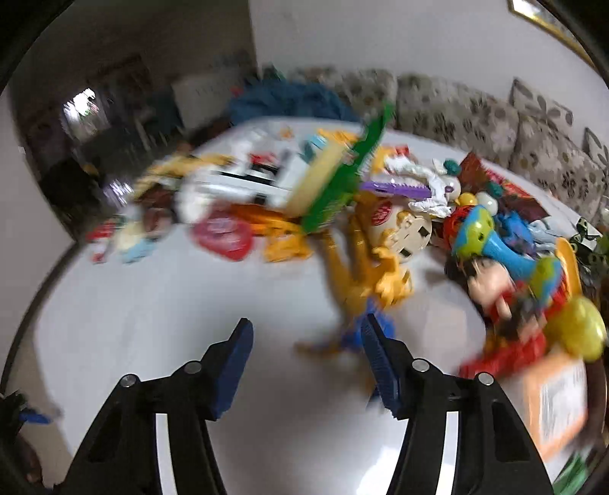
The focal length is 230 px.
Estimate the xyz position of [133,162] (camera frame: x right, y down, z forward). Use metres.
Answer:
(-2.794, -1.654, 2.781)

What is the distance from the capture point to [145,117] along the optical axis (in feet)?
8.698

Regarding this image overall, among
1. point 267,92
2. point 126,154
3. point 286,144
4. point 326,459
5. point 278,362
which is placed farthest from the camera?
point 126,154

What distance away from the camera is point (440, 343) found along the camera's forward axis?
18.1 cm

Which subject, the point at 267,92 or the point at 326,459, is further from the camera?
the point at 267,92

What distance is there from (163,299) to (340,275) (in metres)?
0.210

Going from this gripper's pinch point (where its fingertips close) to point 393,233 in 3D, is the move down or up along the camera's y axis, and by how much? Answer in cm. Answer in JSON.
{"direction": "up", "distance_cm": 6.3}

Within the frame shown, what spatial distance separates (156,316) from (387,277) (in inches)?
9.85

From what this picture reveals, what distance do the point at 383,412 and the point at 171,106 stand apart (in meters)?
3.903

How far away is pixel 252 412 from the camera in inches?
6.49

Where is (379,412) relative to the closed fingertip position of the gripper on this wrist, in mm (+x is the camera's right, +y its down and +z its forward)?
(58, 81, 25)

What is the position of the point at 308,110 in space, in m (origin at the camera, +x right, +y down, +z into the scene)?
(0.013, -0.802, 1.039)

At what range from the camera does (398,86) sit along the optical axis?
1.020 m

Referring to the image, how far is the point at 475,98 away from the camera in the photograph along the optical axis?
31.86 inches

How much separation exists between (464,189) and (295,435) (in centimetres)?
32.0

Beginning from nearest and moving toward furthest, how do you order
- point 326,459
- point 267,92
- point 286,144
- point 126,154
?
point 326,459
point 286,144
point 267,92
point 126,154

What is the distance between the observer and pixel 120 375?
184 mm

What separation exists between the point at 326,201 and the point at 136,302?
0.266 metres

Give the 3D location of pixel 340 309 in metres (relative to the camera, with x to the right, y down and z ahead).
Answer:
(0.032, 0.042, 0.217)

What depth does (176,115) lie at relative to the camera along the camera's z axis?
253.8cm

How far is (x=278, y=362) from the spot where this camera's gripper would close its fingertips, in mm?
83

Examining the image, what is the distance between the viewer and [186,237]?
0.309 metres

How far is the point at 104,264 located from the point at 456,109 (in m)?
1.629

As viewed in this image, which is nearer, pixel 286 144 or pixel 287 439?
pixel 287 439

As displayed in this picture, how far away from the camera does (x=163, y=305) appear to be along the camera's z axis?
240 mm

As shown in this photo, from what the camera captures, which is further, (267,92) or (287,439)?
(267,92)

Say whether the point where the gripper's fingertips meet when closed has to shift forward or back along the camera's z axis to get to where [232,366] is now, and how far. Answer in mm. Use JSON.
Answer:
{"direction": "back", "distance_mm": 44}
